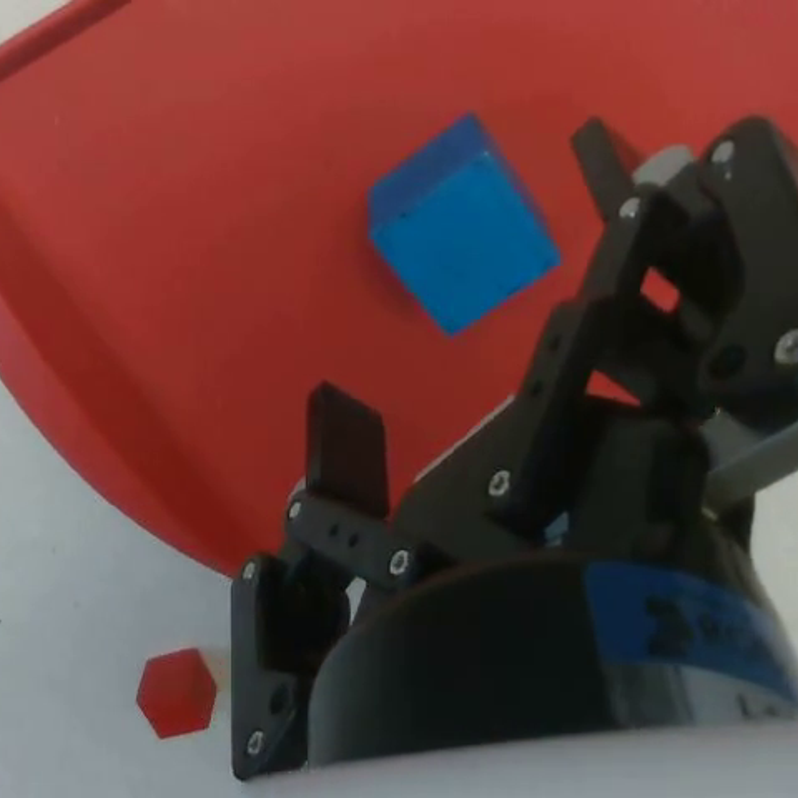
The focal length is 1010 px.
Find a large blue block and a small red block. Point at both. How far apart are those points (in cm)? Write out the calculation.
Large blue block: at (461, 223), depth ~ 34.9 cm
Small red block: at (173, 692), depth ~ 50.9 cm
Difference in the image plane ~ 23.9 cm
Depth difference = 50.9 - 34.9 = 16.0 cm
Straight-line distance = sqrt(difference in the image plane**2 + depth difference**2) = sqrt(23.9**2 + 16.0**2) = 28.8 cm
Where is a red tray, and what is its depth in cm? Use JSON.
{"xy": [173, 251], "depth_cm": 40.8}
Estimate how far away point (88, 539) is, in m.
0.490
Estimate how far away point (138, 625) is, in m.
0.518
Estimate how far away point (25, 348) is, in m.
0.405
